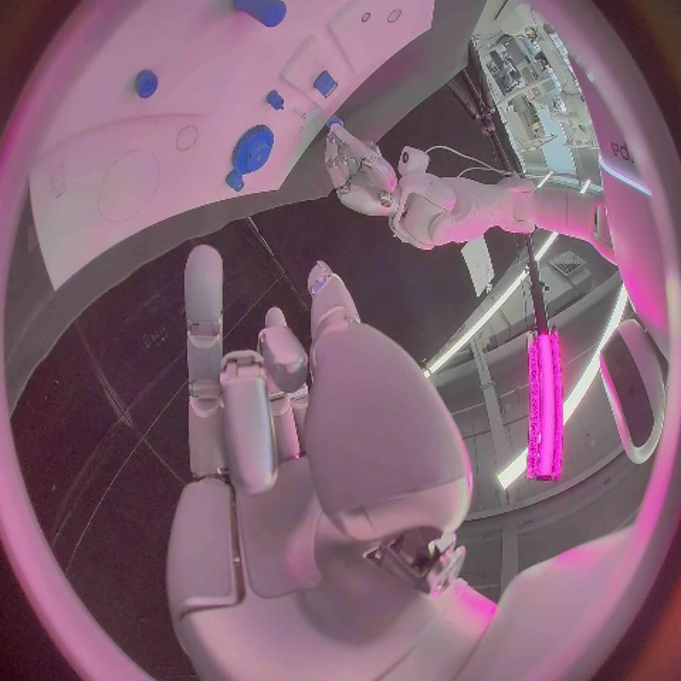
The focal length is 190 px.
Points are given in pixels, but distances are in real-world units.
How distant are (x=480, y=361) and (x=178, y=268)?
10.393 ft

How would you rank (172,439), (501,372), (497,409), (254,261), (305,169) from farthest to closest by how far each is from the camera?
(501,372), (497,409), (254,261), (172,439), (305,169)

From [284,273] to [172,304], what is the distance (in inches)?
23.22

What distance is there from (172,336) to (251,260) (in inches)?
19.15

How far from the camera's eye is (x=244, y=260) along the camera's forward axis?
0.853 meters

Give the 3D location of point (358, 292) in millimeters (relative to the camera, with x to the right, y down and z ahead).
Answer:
(139, -211, 1071)

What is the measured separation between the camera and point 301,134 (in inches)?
9.78

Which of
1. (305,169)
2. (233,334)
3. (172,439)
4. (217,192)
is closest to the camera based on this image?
(217,192)

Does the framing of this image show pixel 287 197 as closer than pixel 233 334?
Yes

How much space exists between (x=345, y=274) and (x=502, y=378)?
8.826 ft

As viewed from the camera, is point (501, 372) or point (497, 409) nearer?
point (497, 409)

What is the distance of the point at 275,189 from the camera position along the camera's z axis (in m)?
0.358

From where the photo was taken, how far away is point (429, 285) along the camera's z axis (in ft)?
3.469

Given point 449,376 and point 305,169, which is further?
point 449,376

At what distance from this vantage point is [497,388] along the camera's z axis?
208.4 centimetres

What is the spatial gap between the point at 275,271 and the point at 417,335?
926 mm

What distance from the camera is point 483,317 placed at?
1.989m

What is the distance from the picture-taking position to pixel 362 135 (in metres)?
0.425

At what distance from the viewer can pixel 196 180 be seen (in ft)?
0.529

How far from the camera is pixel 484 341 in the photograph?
246.7 centimetres

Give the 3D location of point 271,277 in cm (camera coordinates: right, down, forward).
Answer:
(-33.0, -26.5, 97.1)

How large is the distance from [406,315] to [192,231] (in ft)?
3.656

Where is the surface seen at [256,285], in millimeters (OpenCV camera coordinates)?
(-379, -209, 878)
